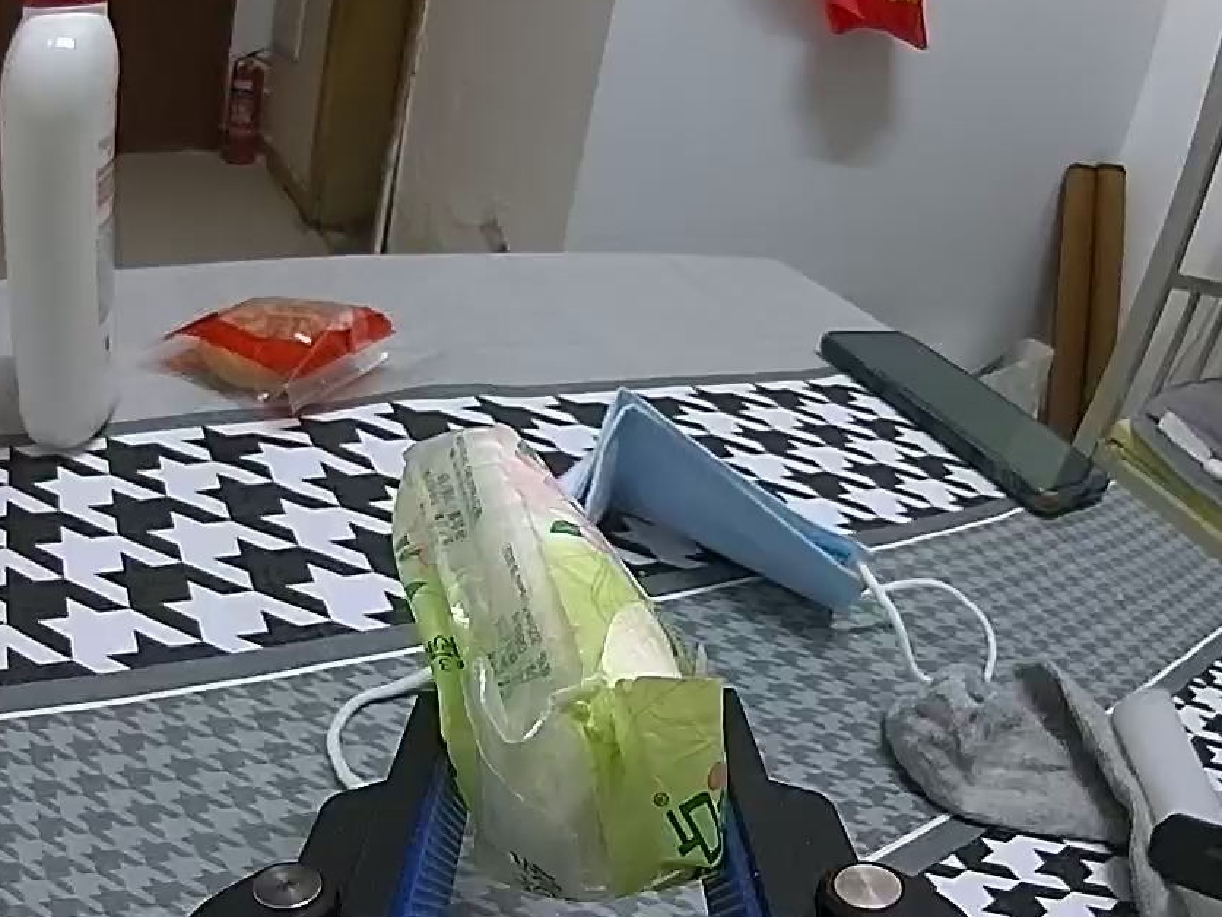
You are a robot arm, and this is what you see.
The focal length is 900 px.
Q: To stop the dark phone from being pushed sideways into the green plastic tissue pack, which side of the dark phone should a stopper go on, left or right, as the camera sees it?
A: Left.
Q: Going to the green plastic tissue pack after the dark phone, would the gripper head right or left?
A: Left.
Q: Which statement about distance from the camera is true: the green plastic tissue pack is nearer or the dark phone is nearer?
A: The green plastic tissue pack is nearer.
